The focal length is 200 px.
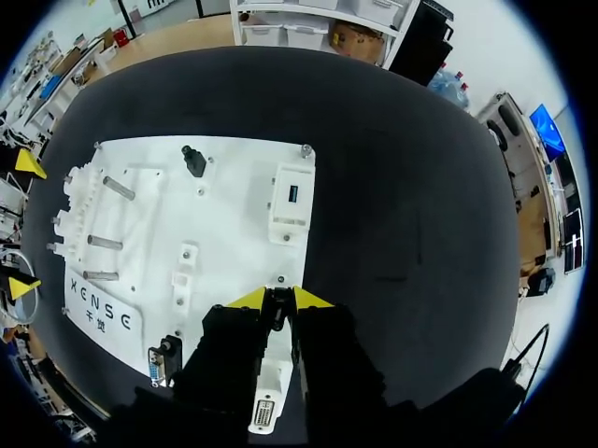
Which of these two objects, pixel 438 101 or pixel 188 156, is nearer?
pixel 188 156

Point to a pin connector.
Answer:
(266, 402)

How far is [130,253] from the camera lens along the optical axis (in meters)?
0.135

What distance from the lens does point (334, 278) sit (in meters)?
0.154

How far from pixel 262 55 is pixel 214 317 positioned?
0.331 metres

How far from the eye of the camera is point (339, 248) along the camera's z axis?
161 millimetres

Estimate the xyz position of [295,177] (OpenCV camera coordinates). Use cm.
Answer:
(0.5, -3.0, 14.4)

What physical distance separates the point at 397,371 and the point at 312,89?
13.26 inches

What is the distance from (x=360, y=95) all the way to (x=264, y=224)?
208mm

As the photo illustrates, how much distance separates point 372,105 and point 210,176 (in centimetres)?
21.0

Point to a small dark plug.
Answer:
(277, 309)

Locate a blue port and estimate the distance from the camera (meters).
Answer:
(291, 198), 0.139 meters

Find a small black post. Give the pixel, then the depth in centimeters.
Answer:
(193,161), 12.8 centimeters

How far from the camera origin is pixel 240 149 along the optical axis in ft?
0.560

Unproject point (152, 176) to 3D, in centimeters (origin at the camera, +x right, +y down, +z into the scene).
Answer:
(-13.0, -4.0, 15.4)

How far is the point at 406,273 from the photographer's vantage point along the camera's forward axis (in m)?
0.159

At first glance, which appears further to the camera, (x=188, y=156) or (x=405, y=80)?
(x=405, y=80)

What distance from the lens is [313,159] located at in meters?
0.171

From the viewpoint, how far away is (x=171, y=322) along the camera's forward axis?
130 mm

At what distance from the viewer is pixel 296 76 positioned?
0.696 ft

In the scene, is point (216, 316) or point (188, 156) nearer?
point (216, 316)
